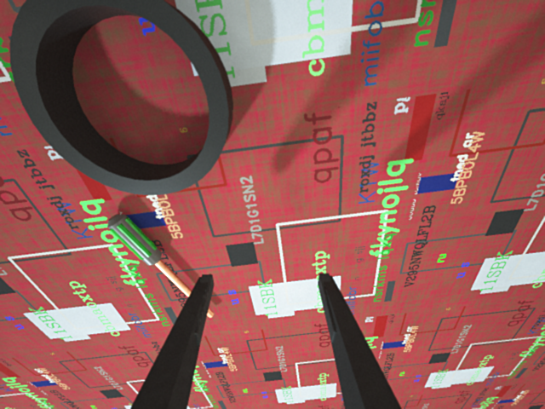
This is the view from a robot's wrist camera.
The camera is separated from the spot at (154, 145) by 147 mm.
The camera is separated from the screwdriver seen at (144, 248) by 173 mm.
The camera is separated from the spot at (126, 379) by 295 mm.
The camera is separated from the spot at (402, 270) by 215 mm.
The camera is separated from the spot at (391, 31) by 122 mm.
The camera is separated from the spot at (500, 384) by 352 mm.
